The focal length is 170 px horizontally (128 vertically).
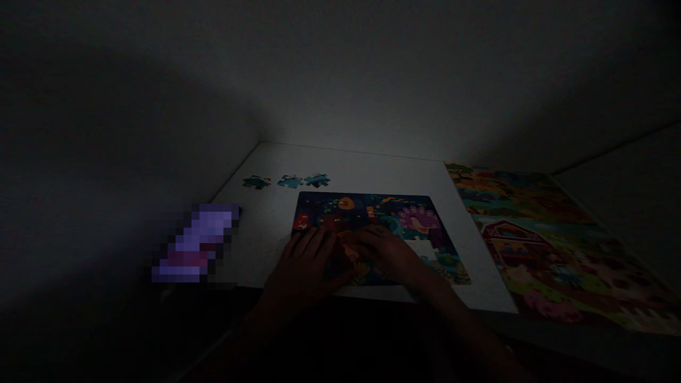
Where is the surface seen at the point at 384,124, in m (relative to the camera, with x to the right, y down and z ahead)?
(0.141, -0.271, 0.500)

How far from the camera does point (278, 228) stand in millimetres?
317

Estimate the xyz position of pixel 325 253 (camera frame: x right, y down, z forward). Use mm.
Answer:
(-20, 133, 273)

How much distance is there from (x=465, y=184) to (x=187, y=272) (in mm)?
650

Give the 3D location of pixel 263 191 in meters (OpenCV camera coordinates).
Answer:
(-0.166, -0.001, 0.374)

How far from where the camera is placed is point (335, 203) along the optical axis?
366 millimetres

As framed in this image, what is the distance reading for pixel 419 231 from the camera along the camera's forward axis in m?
0.34

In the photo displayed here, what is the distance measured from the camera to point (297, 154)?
1.536ft

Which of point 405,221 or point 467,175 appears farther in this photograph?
point 467,175

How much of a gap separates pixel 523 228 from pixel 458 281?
251 mm

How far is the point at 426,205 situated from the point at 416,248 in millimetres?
137

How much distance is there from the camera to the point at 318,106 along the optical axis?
480mm

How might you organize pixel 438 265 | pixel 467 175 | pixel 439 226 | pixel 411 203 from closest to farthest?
pixel 438 265 → pixel 439 226 → pixel 411 203 → pixel 467 175

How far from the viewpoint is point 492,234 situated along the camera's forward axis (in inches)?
13.72

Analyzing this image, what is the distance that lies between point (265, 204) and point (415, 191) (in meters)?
0.35

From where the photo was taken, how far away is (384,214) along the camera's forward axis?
0.36 meters

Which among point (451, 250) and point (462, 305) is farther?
point (451, 250)

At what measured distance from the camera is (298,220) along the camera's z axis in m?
0.33

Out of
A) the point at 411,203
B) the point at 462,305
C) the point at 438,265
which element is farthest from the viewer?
the point at 411,203

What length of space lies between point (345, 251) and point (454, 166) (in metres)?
0.47

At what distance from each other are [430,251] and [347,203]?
0.657 feet

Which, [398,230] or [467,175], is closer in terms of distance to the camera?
[398,230]

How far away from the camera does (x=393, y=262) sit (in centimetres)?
23.9
